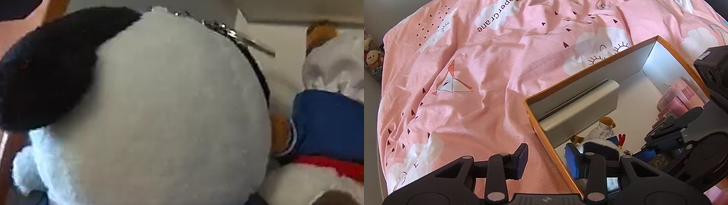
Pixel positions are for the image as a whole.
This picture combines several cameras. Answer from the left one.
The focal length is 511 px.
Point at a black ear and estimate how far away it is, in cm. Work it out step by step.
Pixel: (55, 72)
Edge pixels: (3, 129), (95, 7)
Size in pixels = sqrt((95 - 3)**2 + (129 - 7)**2) = 153 px
True size ~ 3.6 cm
Distance from the camera = focal length * true size / size in pixels = 511 * 3.6 / 153 = 12.0 cm
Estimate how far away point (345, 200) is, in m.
0.142
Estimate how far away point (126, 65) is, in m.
0.113
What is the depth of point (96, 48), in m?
0.115
